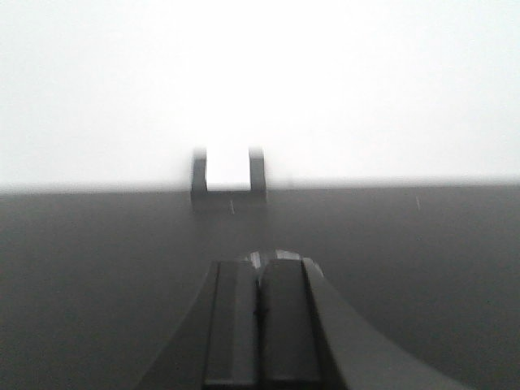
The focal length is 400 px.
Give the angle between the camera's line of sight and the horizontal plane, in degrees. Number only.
19

